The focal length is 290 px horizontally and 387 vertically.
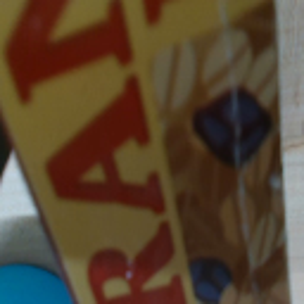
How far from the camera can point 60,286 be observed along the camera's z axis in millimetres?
189
